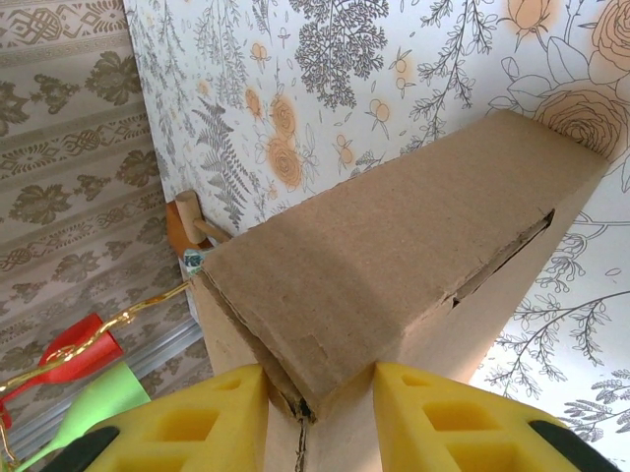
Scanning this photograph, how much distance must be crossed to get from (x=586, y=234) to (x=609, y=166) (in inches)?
1.36

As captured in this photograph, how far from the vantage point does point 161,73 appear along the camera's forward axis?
0.42 metres

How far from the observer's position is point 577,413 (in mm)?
230

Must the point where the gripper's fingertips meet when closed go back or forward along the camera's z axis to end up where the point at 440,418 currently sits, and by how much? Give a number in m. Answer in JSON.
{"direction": "back", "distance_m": 0.021}

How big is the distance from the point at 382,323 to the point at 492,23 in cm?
14.8

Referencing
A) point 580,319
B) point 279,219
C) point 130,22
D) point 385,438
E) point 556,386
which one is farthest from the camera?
point 130,22

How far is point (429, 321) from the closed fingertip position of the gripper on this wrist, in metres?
0.03

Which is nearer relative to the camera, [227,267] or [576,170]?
[227,267]

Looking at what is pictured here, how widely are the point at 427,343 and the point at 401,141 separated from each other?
15.0 cm

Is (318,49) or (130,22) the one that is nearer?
(318,49)

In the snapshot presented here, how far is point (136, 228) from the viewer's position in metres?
0.65

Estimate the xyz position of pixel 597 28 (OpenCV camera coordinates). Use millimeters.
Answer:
(104, -78, 142)

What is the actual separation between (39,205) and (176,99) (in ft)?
0.82

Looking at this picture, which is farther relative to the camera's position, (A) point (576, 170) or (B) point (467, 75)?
(B) point (467, 75)

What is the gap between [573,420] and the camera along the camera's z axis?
0.768ft

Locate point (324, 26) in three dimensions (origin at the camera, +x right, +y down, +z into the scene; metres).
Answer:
(0.004, -0.128, 0.232)

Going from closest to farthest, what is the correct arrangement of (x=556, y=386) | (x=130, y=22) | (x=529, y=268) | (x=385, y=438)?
(x=385, y=438) < (x=529, y=268) < (x=556, y=386) < (x=130, y=22)

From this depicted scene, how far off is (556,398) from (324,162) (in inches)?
8.66

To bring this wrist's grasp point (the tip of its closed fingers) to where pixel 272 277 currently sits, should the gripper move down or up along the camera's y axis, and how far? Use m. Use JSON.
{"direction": "up", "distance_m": 0.025}

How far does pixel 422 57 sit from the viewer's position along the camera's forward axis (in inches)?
7.72

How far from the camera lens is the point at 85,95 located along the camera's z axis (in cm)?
45.8

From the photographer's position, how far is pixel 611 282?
0.18m

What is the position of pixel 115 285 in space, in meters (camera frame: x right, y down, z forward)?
(-0.370, 0.091, 0.698)

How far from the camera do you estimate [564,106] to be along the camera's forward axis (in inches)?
6.33

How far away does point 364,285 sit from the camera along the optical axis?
99 mm

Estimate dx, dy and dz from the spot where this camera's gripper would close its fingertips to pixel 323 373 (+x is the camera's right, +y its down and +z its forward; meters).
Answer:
(0.000, -0.006, -0.010)

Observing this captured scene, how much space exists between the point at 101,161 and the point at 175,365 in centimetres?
55.6
